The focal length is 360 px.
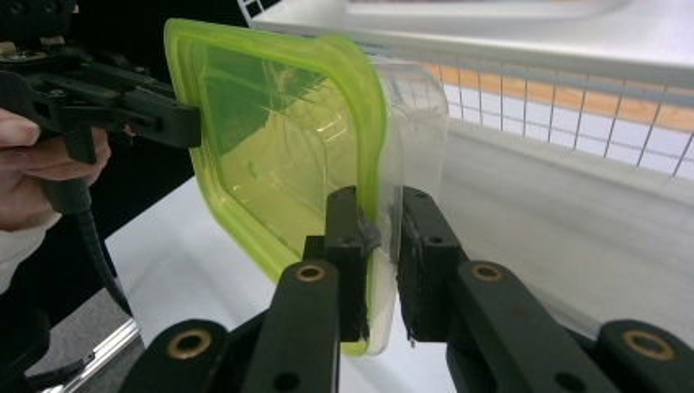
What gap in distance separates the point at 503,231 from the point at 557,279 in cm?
5.7

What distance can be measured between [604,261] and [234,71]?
0.284m

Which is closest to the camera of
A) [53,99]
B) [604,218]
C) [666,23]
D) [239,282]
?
[666,23]

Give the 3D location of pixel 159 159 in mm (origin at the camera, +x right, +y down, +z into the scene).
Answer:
(-583, -114, 1106)

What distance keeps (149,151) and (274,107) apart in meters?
1.076

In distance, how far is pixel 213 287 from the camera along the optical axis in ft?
1.272

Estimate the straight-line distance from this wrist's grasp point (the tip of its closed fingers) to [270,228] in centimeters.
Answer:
10.5

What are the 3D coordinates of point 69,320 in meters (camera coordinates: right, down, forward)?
(-1.055, 0.473, 1.345)

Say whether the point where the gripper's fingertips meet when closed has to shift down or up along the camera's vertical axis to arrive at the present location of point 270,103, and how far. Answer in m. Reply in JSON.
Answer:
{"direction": "up", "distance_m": 0.050}

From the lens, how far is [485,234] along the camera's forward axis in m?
0.311

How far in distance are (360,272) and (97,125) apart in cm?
18.9

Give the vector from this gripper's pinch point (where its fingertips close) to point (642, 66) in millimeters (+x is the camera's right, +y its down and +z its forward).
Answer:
(97, -53, 14)

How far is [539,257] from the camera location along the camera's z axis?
282mm

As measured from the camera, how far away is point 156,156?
1094mm

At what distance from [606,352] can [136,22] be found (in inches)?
43.90

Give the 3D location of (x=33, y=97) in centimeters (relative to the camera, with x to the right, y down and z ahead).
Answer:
(-15.8, -5.0, 17.8)

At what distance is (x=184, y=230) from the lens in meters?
0.471

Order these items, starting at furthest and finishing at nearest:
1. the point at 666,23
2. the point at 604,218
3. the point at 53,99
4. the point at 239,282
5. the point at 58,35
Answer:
the point at 239,282
the point at 604,218
the point at 58,35
the point at 53,99
the point at 666,23

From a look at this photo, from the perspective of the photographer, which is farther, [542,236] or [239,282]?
[239,282]

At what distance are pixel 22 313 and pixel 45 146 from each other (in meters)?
0.344

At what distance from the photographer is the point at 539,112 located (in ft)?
1.284

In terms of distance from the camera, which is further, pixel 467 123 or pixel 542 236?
pixel 467 123

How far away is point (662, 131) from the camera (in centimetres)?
32.5

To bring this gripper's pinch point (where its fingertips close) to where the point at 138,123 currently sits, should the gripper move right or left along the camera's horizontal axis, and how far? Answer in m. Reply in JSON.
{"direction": "left", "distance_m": 0.123}

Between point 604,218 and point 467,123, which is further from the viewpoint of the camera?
point 467,123

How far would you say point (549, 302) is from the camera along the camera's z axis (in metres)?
0.263

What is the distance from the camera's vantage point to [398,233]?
0.301ft
